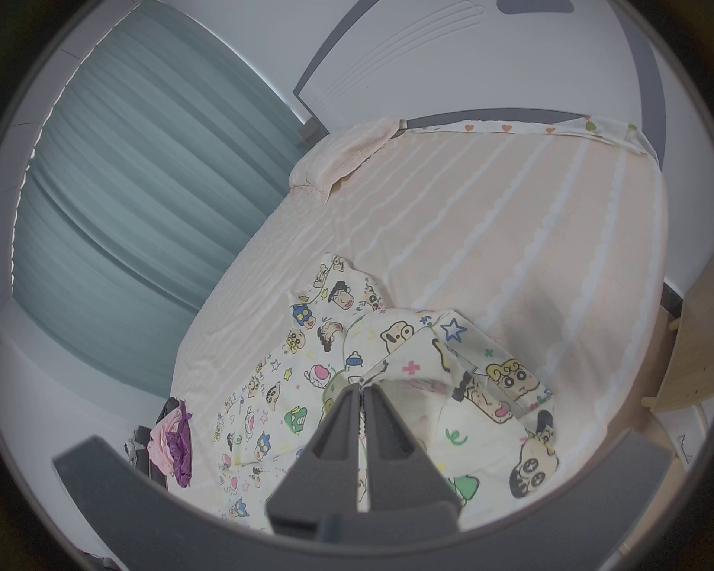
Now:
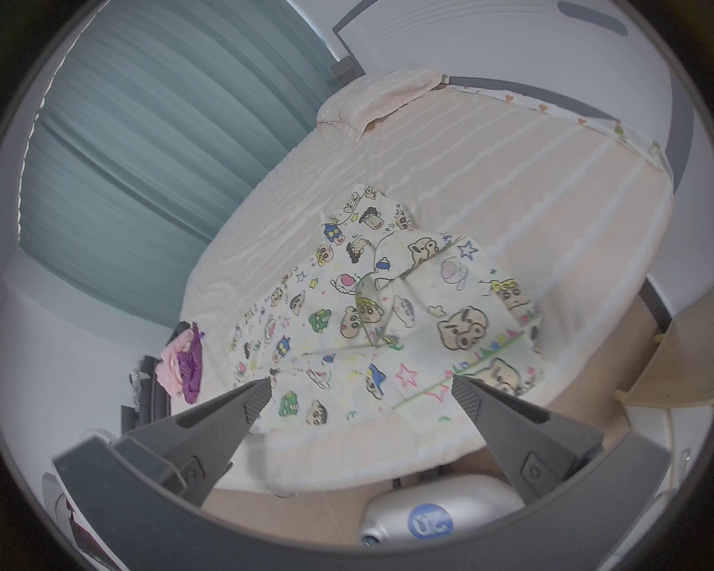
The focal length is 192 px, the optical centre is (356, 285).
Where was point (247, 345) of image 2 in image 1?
[229, 436]
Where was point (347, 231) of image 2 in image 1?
[317, 311]
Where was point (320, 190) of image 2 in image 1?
[291, 261]
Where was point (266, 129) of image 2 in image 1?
[244, 197]
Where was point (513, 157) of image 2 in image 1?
[488, 195]
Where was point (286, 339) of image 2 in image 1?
[266, 436]
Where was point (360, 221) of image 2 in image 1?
[330, 299]
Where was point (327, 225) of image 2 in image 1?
[295, 307]
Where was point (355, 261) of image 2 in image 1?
[327, 349]
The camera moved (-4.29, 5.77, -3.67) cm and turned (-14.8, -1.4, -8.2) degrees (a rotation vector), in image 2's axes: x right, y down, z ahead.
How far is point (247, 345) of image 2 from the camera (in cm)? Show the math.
In image 1: (229, 436)
Lens distortion: too large to triangulate
Depth ≈ 42.5 cm
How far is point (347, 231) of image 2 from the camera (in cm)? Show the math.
In image 1: (317, 311)
Lens distortion: small
With the camera's turn undone = (317, 311) rotated by (14.8, 1.4, 8.2) degrees = (322, 256)
Parallax in x = 322 - 347 = -25 px
Pixels from centre = 322 - 356 = -34 px
Depth = (focal length · move right - pixels from centre · move ahead) / parallax = (192 · (-4.29) - (-34) · (-3.67)) / (-25) = (-823.68 - 124.78) / (-25) = -948.46 / (-25) = 37.9 cm
